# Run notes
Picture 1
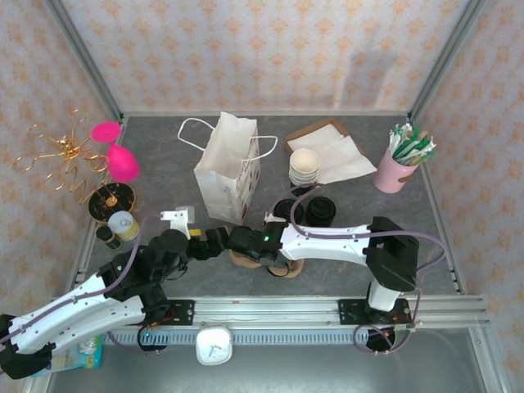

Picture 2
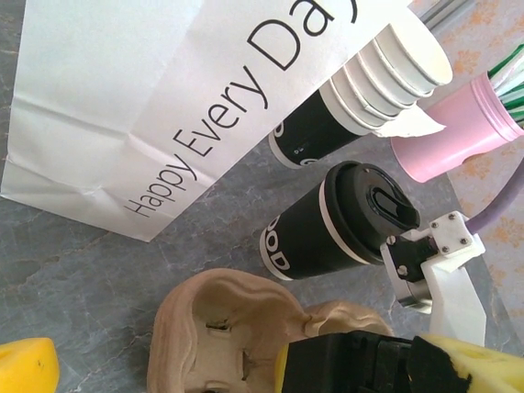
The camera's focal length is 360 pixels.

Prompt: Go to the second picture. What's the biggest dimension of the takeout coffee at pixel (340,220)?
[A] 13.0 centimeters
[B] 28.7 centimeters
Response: A

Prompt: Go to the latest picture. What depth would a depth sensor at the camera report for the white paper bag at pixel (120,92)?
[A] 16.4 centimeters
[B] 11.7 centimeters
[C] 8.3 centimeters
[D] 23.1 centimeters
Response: A

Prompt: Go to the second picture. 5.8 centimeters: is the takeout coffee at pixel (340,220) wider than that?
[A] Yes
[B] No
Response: A

